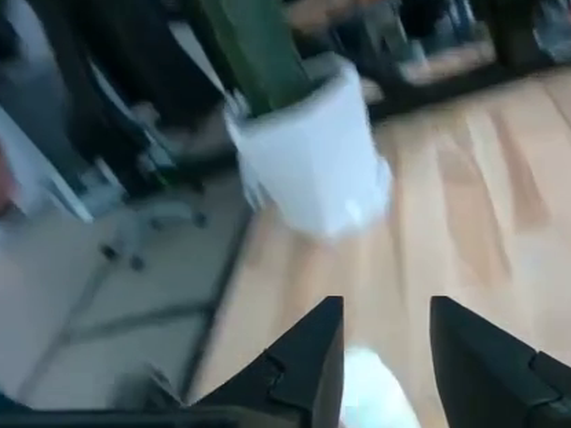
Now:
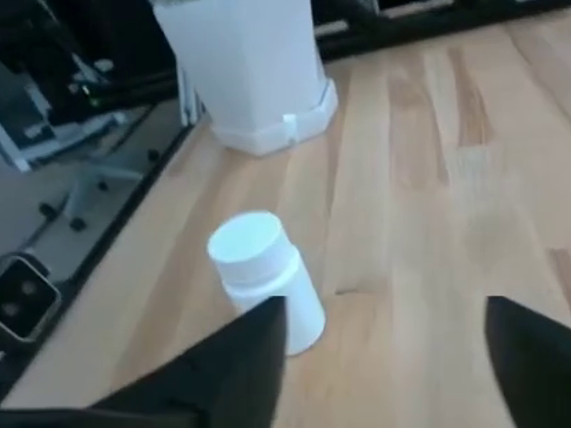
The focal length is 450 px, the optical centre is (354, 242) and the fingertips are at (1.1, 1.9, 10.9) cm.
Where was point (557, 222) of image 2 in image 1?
out of view
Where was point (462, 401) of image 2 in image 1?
out of view
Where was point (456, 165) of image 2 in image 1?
[516, 254]
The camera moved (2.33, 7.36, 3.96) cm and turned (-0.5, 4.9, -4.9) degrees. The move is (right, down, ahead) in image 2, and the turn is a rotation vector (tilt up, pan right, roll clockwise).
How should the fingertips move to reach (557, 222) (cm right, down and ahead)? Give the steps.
Same point in image 1: out of view, so can't triangulate
Estimated depth ≈ 26.4 cm
Right of the camera = (x − centre x) × depth / focal length = (557 − 354) × 26.4 / 450 = 11.9 cm
Down from the camera = (y − centre y) × depth / focal length = (222 − 242) × 26.4 / 450 = -1.2 cm
From the fingertips = (right, down, depth) − fingertips = (11.9, -1.2, 26.4) − (1.1, 1.9, 10.9) = (10.8, -3.1, 15.5) cm
Between the fingers? no
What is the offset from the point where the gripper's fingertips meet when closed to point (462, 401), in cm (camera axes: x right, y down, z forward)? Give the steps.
Same point in image 1: out of view, so can't triangulate
Estimated depth ≈ 19.6 cm
Right of the camera = (x − centre x) × depth / focal length = (462 − 354) × 19.6 / 450 = 4.7 cm
Down from the camera = (y − centre y) × depth / focal length = (401 − 242) × 19.6 / 450 = 6.9 cm
From the fingertips = (right, down, depth) − fingertips = (4.7, 6.9, 19.6) − (1.1, 1.9, 10.9) = (3.6, 5.0, 8.7) cm
Between the fingers? no
